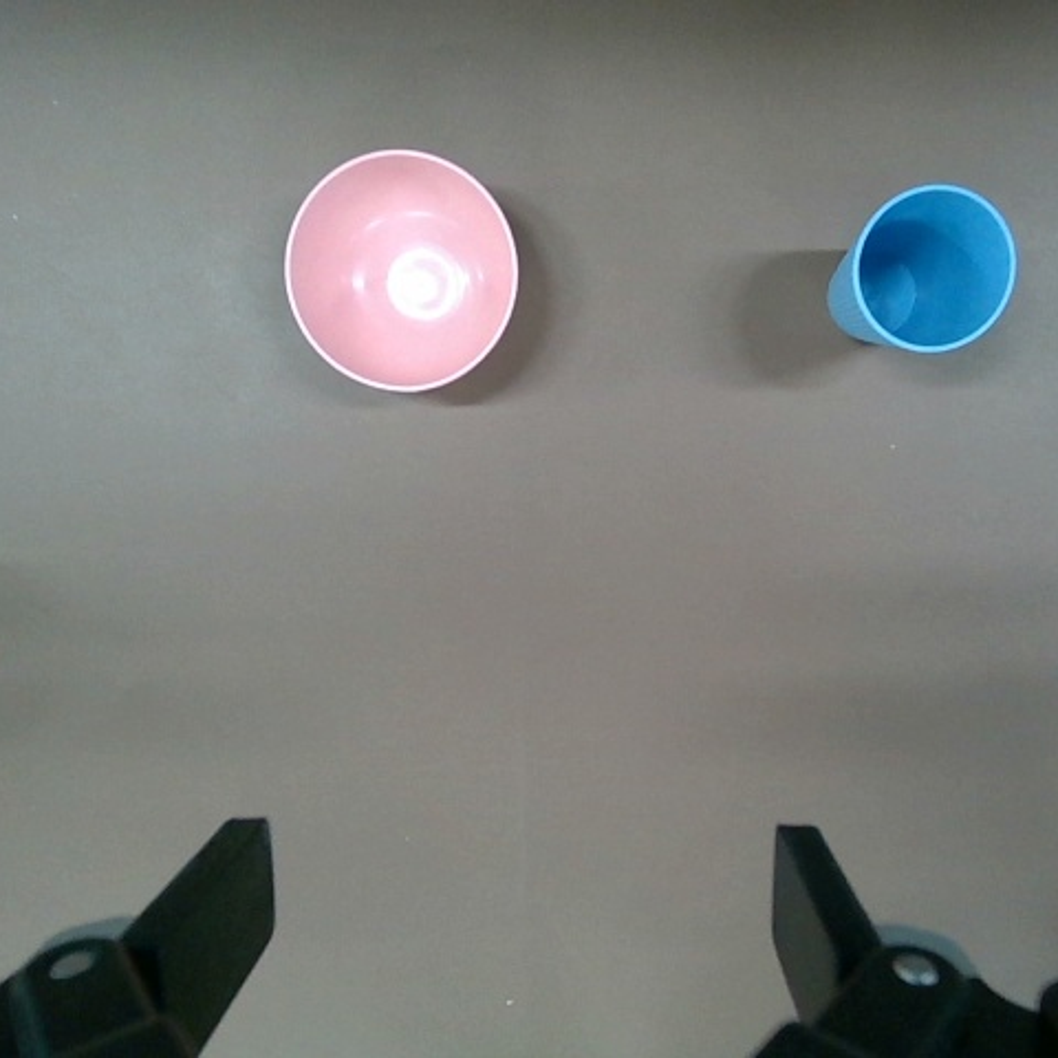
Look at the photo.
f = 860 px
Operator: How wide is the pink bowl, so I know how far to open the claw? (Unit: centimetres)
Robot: 13.4cm.
